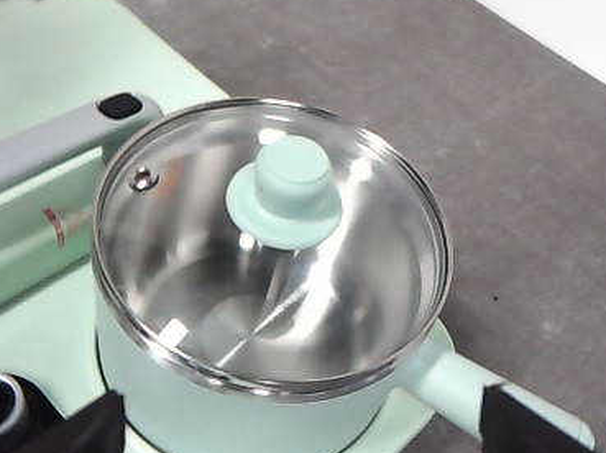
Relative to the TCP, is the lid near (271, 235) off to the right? No
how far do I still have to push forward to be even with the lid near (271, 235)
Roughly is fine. Around 0.17 m
